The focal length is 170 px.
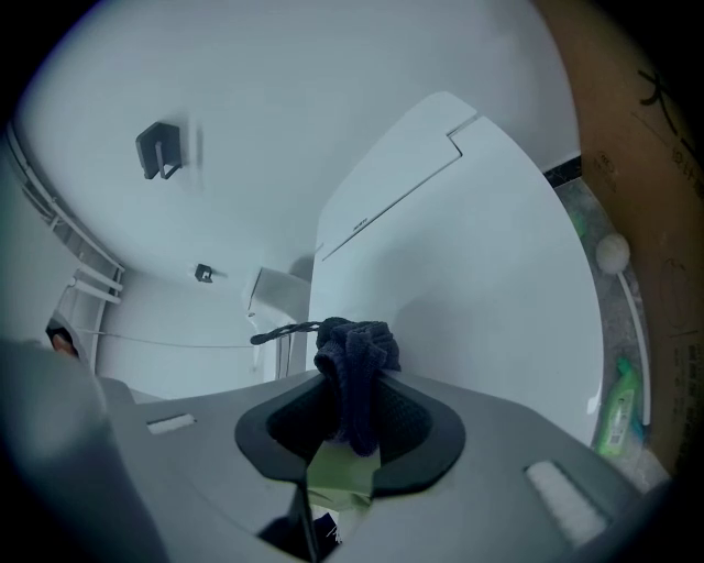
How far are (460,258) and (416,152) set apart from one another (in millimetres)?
169

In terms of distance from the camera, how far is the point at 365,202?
25.8 cm

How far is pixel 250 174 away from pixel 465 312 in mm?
644

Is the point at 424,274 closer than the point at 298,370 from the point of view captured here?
Yes

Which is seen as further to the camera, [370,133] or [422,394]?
[370,133]

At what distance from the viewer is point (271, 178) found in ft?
1.47

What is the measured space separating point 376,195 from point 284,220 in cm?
52.2

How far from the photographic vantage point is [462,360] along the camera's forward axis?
0.10m

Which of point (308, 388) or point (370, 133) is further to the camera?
point (370, 133)

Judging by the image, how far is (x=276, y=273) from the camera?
0.76m

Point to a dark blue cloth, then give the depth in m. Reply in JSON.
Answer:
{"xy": [354, 351], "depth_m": 0.095}

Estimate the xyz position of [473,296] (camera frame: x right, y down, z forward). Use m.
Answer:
(0.088, 0.008, 0.105)

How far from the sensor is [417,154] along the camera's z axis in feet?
0.58

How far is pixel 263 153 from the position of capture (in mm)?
366

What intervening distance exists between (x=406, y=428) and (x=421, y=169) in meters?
0.24

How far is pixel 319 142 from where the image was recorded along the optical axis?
1.140 ft

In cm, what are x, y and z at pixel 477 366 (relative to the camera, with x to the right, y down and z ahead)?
(8.5, 5.5, 9.0)

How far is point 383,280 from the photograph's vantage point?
18.9cm
